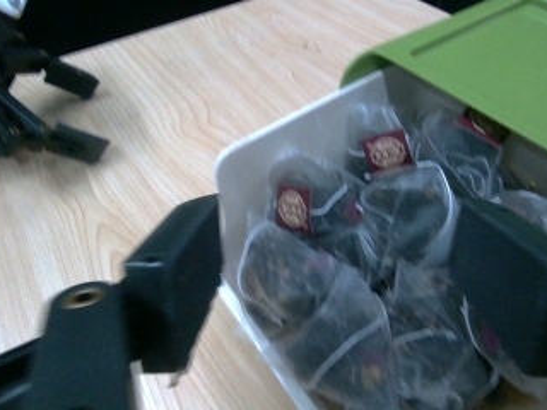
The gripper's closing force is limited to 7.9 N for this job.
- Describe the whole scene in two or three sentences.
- A pale box holding mesh tea bags with dark red tags sits on a light wood-grain surface, with a green lid at the upper right. Dark gripper fingers reach in from the left and right edges, and another dark mechanical object is at the upper left.
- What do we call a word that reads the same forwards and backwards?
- It is called a palindrome.
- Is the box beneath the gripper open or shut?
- It is open, with its contents showing.
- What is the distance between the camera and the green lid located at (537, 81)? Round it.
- 6 in
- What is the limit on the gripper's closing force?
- 7.9 N
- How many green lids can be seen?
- There is one green lid.
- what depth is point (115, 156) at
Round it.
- 13 in
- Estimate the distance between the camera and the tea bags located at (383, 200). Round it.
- 6 in
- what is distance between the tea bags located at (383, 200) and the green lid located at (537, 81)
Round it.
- 3 in
